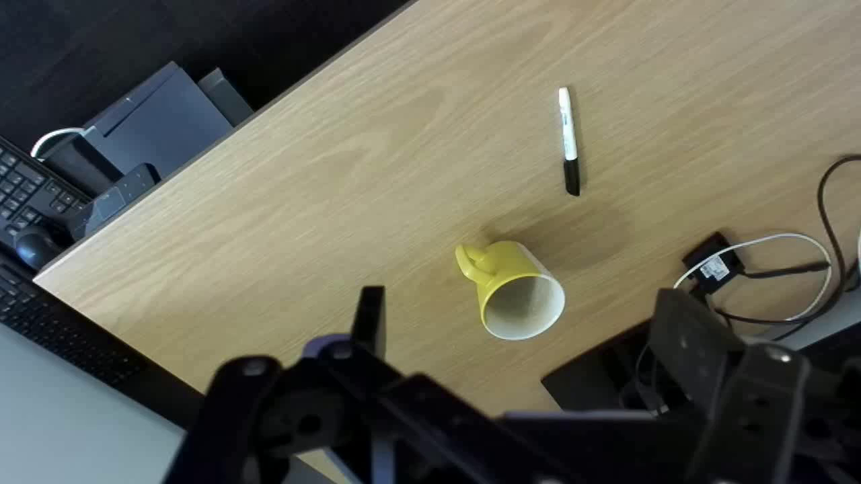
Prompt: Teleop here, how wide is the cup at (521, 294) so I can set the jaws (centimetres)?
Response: approximately 8.2 cm

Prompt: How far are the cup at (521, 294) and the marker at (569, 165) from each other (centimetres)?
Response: approximately 17.1 cm

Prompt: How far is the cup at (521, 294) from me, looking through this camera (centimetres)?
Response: approximately 63.0 cm

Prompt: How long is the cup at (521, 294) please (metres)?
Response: approximately 0.121 m

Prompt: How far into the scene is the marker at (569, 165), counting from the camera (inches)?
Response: approximately 23.2 in

